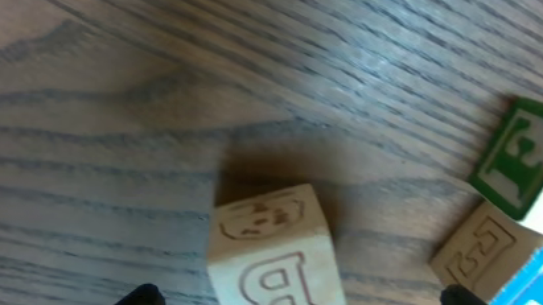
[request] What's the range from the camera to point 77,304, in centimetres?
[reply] 13.8 centimetres
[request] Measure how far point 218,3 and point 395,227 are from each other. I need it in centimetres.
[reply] 8.5 centimetres
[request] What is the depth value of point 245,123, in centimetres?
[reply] 12.3 centimetres
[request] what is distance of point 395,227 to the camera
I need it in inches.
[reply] 5.2 inches
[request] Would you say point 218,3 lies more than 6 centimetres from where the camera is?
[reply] yes
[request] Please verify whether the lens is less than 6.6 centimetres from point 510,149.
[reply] no
